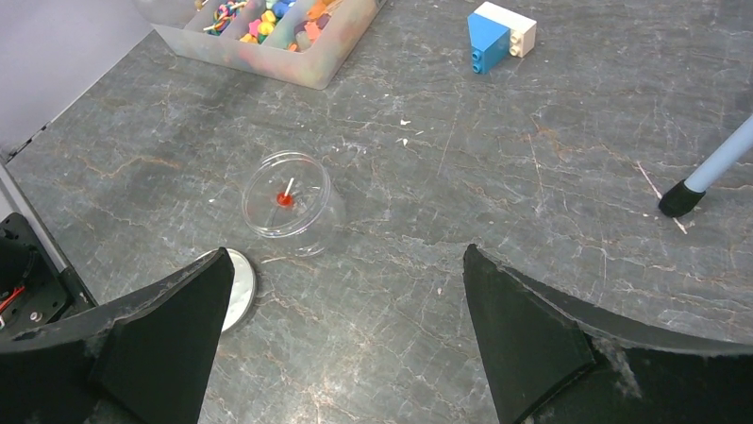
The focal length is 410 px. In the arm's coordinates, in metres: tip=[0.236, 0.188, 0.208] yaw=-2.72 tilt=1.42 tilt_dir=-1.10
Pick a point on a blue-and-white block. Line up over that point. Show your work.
Blue-and-white block: pixel (490, 34)
Where the gripper would land: (421, 357)
Offset right in the picture: about 0.100 m
Offset up in the picture: about 0.296 m
Picture right, in the arm's axes = (cos(yaw), sin(yaw)) = (cos(-2.72), sin(-2.72)) = (-0.912, -0.409)
Picture up, in the arm's axes = (-sin(yaw), cos(yaw)) = (0.409, -0.912)
Move = offset right * picture right + offset up * picture up = 0.100 * (-0.912, -0.409) + 0.296 * (0.409, -0.912) = (0.030, -0.311) m
Target = tip + move = (0.236, 0.188) + (0.030, -0.311) = (0.266, -0.123) m
Distance to move = sqrt(0.030^2 + (-0.311)^2) = 0.312 m
Lined up already (within 0.02 m)? 0.312 >= 0.02, so no
